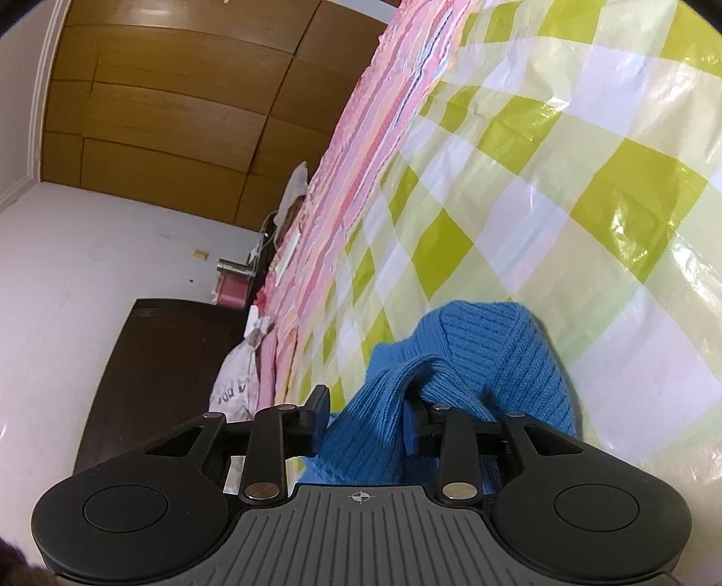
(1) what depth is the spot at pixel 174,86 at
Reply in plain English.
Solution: The depth is 1474 mm.
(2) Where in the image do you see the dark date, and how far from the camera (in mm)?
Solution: This image doesn't seem to have a dark date in it.
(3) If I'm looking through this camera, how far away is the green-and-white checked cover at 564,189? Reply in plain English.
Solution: 145 mm from the camera.
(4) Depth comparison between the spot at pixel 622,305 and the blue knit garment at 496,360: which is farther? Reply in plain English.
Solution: I'd go with the blue knit garment at 496,360.
